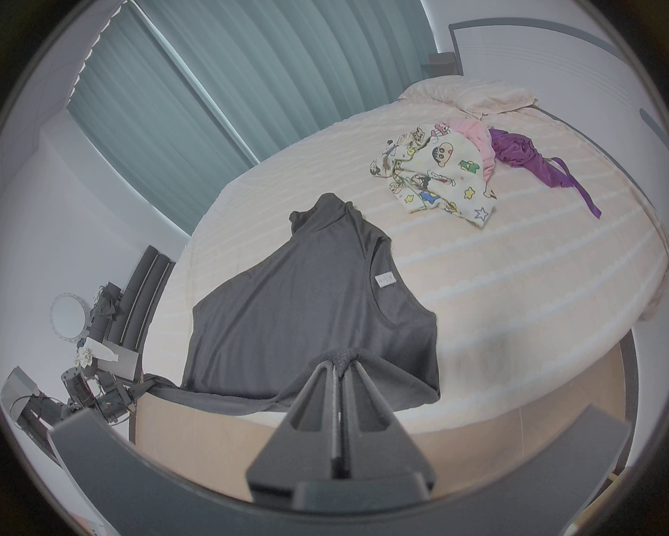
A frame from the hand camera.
### Say which is nearer to the lens: the point at (x=431, y=235) or the point at (x=400, y=176).
The point at (x=431, y=235)

### How far is the point at (x=431, y=235) away from the point at (x=190, y=266)? [metres]
About 0.970 metres

### What is the distance between the camera and the point at (x=452, y=383)? [metres]
About 0.181 metres

### Out of the point at (x=190, y=266) and the point at (x=346, y=209), which is closer in?
The point at (x=346, y=209)

### I'd like the distance from the camera to the point at (x=319, y=267). [metres]
About 0.372 metres

### What's the z-distance of the point at (x=413, y=261) from the camera? [metres]
About 0.297 metres

